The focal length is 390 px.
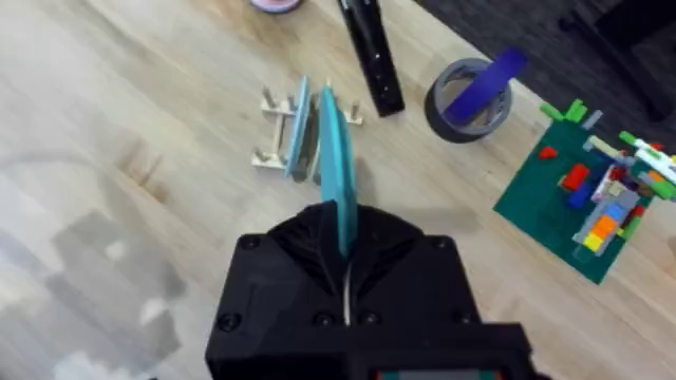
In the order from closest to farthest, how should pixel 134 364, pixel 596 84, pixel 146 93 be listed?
pixel 134 364 → pixel 146 93 → pixel 596 84

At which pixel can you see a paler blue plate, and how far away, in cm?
[301,126], 37.8 cm

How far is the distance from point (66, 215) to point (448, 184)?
18.51 inches

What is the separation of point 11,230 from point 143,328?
19.9 cm

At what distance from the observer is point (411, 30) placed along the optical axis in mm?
510

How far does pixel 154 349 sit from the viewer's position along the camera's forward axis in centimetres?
45.2

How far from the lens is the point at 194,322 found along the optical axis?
45.8 cm

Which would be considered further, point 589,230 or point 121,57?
point 121,57

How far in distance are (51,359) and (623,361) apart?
0.682 metres

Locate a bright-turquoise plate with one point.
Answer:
(337, 168)

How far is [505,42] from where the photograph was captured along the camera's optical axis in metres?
1.428

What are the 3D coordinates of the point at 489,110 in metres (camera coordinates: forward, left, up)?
(0.468, -0.178, 0.090)

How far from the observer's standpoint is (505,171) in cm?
49.3

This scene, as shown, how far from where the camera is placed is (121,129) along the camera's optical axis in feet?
1.577

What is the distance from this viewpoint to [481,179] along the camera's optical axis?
49.1 cm

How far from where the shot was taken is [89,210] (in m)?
0.468

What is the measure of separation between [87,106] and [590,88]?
156.4cm

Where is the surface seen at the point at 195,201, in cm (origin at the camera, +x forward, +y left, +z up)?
(47.4, 18.0, -2.0)

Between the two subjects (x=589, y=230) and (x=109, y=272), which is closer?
(x=589, y=230)

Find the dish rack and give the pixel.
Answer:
(277, 133)
